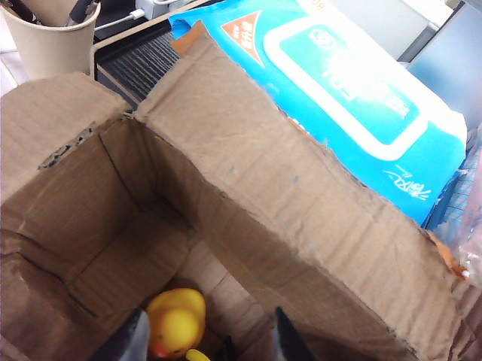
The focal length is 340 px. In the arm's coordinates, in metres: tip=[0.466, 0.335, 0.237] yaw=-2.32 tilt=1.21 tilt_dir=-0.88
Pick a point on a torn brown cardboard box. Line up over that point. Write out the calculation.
Torn brown cardboard box: at (208, 158)
Going straight down, the gripper lands at: (191, 333)
Gap right in the picture ≈ -0.001 m
Gap up in the picture ≈ 0.083 m
Picture right, in the arm's axes = (cos(yaw), sin(yaw)) = (cos(-2.32), sin(-2.32)) = (-0.681, -0.732)
Picture up, in the arm's axes = (-sin(yaw), cos(yaw)) = (0.732, -0.681)
Move = gap right × picture right + gap up × picture up = -0.001 × (-0.681, -0.732) + 0.083 × (0.732, -0.681) = (0.061, -0.056) m
Goal = tip + move = (0.466, 0.335) + (0.061, -0.056) = (0.527, 0.279) m
Length of the move = √(0.061² + (-0.056)²) = 0.083 m
Lined up before the move (within 0.02 m)? 0.083 ≥ 0.02, so no
